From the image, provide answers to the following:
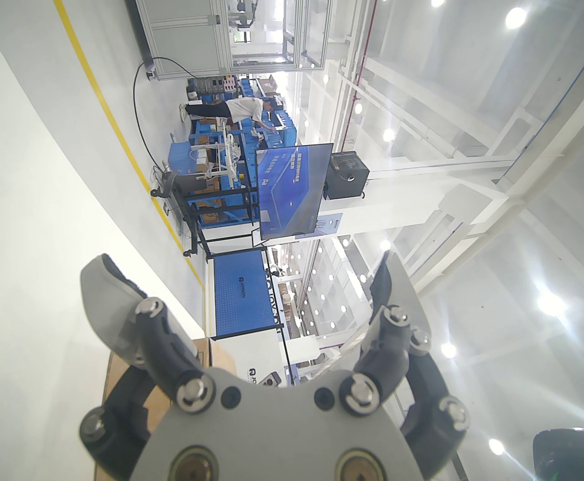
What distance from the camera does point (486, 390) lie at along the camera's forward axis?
4.002m

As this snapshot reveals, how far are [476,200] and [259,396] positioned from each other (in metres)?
5.254

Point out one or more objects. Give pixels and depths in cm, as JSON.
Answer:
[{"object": "dark screen", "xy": [292, 192], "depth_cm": 257.3}]

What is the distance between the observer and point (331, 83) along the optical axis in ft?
16.824

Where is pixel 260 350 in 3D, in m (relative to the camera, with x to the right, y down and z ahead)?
(-0.258, 1.500, 3.055)

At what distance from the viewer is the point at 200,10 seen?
1.977 metres

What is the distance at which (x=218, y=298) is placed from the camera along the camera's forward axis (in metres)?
3.517

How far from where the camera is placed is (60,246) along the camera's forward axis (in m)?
0.268

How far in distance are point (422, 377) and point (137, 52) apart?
3158 mm

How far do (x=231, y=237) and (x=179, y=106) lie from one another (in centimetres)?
234.9

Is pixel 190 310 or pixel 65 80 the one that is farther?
pixel 190 310

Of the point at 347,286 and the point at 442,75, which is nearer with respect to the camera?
the point at 442,75

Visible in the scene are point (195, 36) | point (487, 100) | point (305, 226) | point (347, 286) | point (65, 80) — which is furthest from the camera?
point (347, 286)

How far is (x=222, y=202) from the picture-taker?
2891 mm

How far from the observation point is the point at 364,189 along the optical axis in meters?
3.823

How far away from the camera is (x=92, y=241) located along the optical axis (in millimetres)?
334

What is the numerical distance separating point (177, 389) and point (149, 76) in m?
3.258

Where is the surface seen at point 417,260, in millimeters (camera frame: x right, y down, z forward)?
(3371, 385, 5231)
